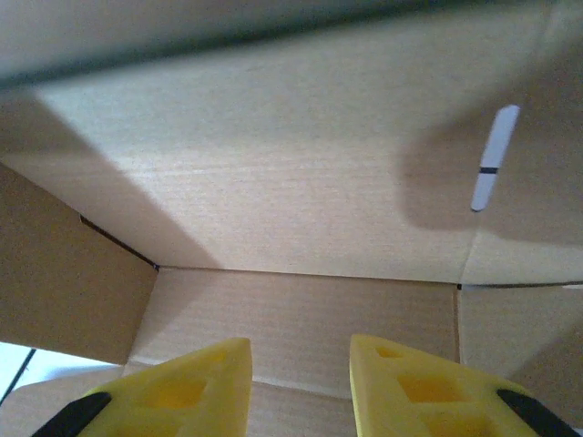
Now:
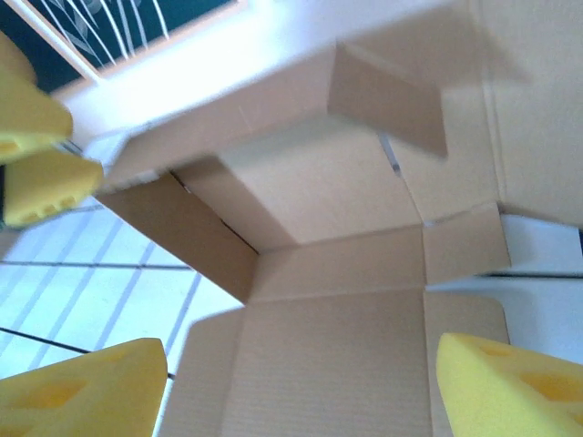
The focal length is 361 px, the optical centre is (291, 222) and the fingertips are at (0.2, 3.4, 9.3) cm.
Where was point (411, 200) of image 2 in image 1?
[464, 253]
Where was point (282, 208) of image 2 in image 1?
[203, 217]
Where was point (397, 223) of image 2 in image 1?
[416, 276]
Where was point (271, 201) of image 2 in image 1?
[179, 205]
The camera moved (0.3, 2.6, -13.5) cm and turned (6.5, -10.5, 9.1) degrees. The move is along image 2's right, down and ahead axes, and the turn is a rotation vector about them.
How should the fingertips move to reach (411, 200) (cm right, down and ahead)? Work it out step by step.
Match in image 1: (464, 253)
Lens distortion: small
With the camera's turn undone = (464, 253) rotated by (-6.5, 10.5, -9.1) degrees = (564, 264)
Parallax in x = 564 - 411 = 153 px
Pixels from centre = 564 - 291 = 273 px
Depth = (focal length * move right - pixels from centre * move ahead) / parallax = (361 * 0.3 - 273 * (-13.5)) / 153 = (108.3 - (-3685.5)) / 153 = 3793.8 / 153 = 24.8 cm
Right of the camera = (x - centre x) * depth / focal length = (411 - 291) * 24.8 / 361 = 8.2 cm
Down from the camera = (y - centre y) * depth / focal length = (200 - 222) * 24.8 / 361 = -1.5 cm
Offset = (right, down, depth) - fingertips = (8.2, -1.5, 24.8) - (0.2, 3.4, 9.3) = (8.0, -4.9, 15.5) cm
Between the fingers? no
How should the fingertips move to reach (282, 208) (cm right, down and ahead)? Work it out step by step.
Match in image 1: (203, 217)
Lens distortion: small
With the camera's turn undone = (203, 217) rotated by (-6.5, 10.5, -9.1) degrees = (274, 266)
Parallax in y = 266 - 208 = 58 px
Pixels from centre = 266 - 222 = 44 px
Depth = (focal length * move down - pixels from centre * move ahead) / parallax = (361 * 2.6 - 44 * (-13.5)) / 58 = (938.6 - (-594)) / 58 = 1532.6 / 58 = 26.4 cm
Right of the camera = (x - centre x) * depth / focal length = (282 - 291) * 26.4 / 361 = -0.7 cm
Down from the camera = (y - centre y) * depth / focal length = (208 - 222) * 26.4 / 361 = -1.0 cm
Offset = (right, down, depth) - fingertips = (-0.7, -1.0, 26.4) - (0.2, 3.4, 9.3) = (-0.9, -4.4, 17.1) cm
Between the fingers? no
